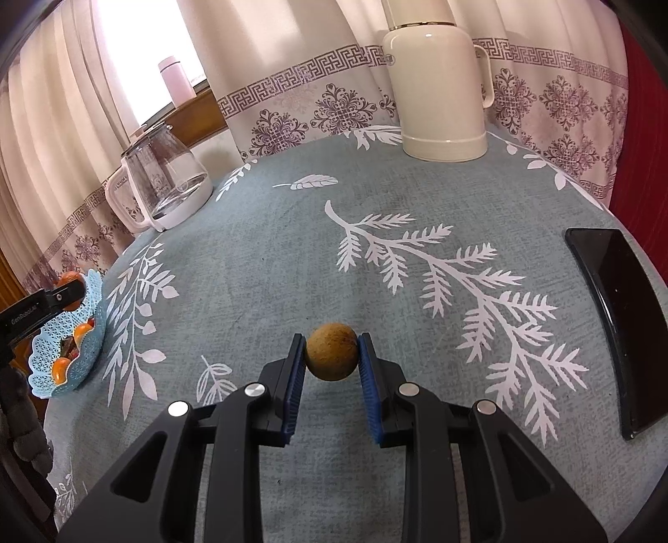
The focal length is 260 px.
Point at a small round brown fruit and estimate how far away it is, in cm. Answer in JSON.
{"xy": [332, 352], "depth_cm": 10.7}
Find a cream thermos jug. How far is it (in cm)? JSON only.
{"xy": [438, 83], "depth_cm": 21.7}
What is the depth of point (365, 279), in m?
0.180
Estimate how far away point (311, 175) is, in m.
0.341
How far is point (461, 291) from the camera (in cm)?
14.9
